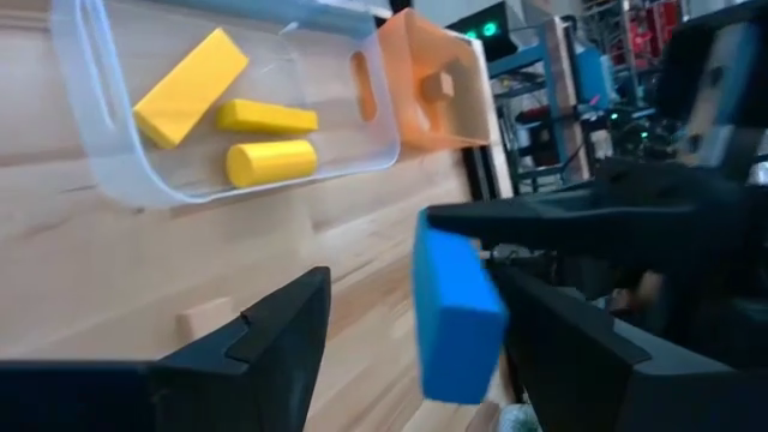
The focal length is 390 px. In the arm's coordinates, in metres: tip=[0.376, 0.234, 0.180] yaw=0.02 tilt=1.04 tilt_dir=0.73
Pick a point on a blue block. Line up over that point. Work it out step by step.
Blue block: pixel (456, 317)
Going straight down, the gripper lands at: (141, 303)
Gap right in the image: about -0.023 m, ignoring height (the point only appears right of the landing spot because of the viewpoint)
Gap up in the image: about -0.009 m
Image right, in the arm's axes = (cos(yaw), sin(yaw)) = (cos(0.02), sin(0.02)) = (1.000, 0.020)
Image up, in the arm's axes = (-sin(yaw), cos(yaw)) = (-0.020, 1.000)
Move = gap right * image right + gap up * image up = -0.023 * (1.000, 0.020) + (-0.009) * (-0.020, 1.000) = (-0.023, -0.009) m
New position = tip + move = (0.376, 0.234) + (-0.023, -0.009) = (0.353, 0.225) m
Length of the move = sqrt((-0.023)^2 + (-0.009)^2) = 0.025 m
Lined up before the move (within 0.02 m)? 0.025 >= 0.02, so no
